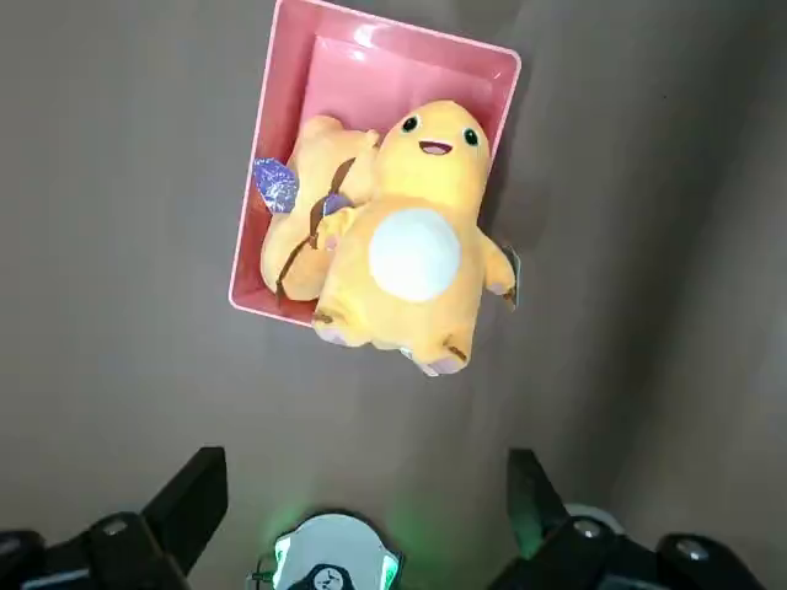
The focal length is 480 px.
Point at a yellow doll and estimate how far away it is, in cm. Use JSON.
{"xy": [413, 264], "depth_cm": 39.1}
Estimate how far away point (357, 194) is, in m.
0.471
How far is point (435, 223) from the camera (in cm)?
40.8
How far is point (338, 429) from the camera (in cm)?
67.3
